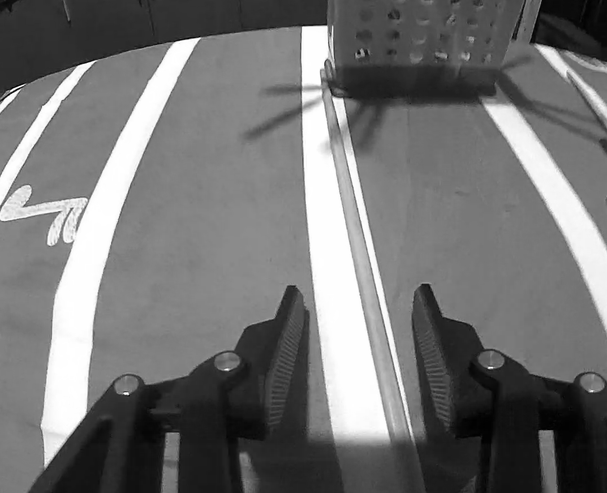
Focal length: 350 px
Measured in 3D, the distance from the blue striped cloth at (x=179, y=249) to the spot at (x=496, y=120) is 21.7 cm.
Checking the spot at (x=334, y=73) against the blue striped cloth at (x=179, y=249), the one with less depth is the blue striped cloth at (x=179, y=249).
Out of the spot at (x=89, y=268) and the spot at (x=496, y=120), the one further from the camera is the spot at (x=496, y=120).
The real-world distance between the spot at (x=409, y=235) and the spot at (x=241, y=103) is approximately 14.8 cm.
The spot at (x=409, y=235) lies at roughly 15.6 cm from the camera.
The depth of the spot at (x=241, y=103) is 22.3 cm.
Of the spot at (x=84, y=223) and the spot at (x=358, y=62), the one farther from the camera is the spot at (x=358, y=62).
